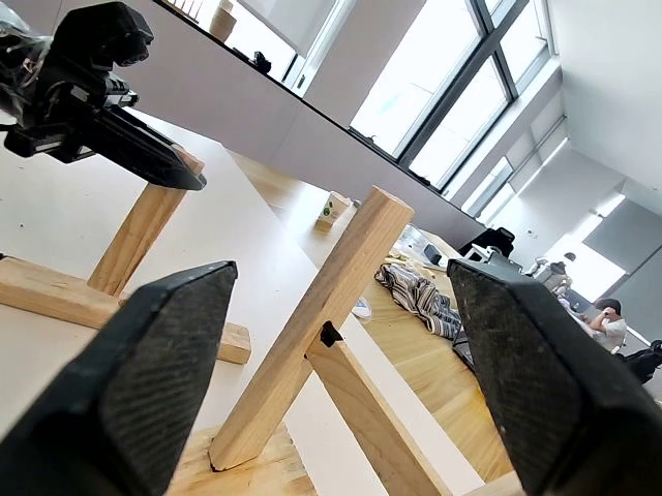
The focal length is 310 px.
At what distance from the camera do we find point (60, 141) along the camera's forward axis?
7.93 inches

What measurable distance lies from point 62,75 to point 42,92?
0.61 inches

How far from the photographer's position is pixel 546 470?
6.0 centimetres

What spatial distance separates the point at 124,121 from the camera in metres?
0.212

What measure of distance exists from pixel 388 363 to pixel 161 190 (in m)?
0.407

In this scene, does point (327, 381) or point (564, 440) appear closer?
point (564, 440)

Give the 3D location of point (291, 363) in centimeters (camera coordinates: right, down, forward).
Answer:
(-3.1, 6.9, 20.9)

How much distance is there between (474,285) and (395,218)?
12.1 centimetres

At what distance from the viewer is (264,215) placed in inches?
27.64

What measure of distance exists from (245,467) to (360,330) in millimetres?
331

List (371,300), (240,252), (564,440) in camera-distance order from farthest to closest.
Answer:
(371,300)
(240,252)
(564,440)

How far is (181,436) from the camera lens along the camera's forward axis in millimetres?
70

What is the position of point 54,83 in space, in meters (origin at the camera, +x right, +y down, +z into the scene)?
(-0.172, -0.107, 0.188)

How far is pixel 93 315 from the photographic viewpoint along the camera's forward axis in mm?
263

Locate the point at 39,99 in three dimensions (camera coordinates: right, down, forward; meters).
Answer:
(-0.181, -0.097, 0.188)

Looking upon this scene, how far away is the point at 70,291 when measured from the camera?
25.8cm

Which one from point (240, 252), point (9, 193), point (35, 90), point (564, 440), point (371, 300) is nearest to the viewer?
point (564, 440)

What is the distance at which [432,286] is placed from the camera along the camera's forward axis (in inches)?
33.70

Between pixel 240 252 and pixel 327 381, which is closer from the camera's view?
pixel 327 381

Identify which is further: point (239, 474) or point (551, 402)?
point (239, 474)

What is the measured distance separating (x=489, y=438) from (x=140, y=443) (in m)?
0.599

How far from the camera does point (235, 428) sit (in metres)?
0.215

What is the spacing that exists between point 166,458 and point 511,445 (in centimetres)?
7.5
